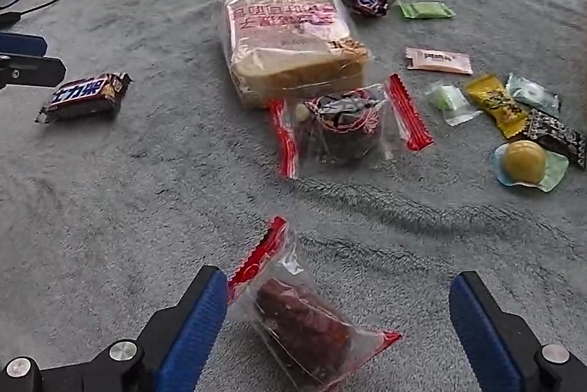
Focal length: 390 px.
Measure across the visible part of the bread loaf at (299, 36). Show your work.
Physical size ≈ 8.5 cm
Opposite edges: (223, 52), (350, 27)
Size in the image = √((350 − 223)² + (52 − 27)²) = 129 px
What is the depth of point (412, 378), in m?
0.158
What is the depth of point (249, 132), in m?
0.236
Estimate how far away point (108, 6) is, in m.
0.338
